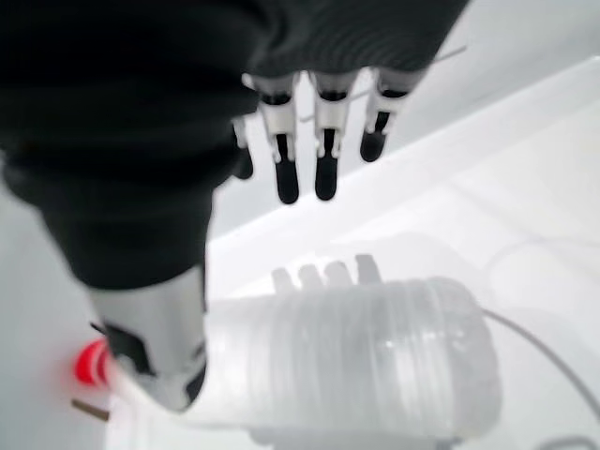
What is the direct line distance between point x=363, y=396 and point x=412, y=34, in centimeters?
Roughly 14.6 cm.
What is the direct line distance between point x=436, y=417 and point x=517, y=341, in centimeters?
Roughly 19.1 cm.
What is the direct line distance between point x=441, y=15 and point x=417, y=40, in centimeters?
Roughly 0.6 cm.
which is nearer, point x=441, y=15 or point x=363, y=396
Point x=441, y=15, by the look of it.
If I'm looking through this camera, how far away is point x=436, y=417, in centimeters?
I'd say 13.9 cm.
Give me the range from the camera to point x=517, y=341. Measure in centimeters.
The camera is 26.9 cm from point x=517, y=341.
Point x=320, y=384 or point x=412, y=34, farther from camera?
Looks like point x=320, y=384.
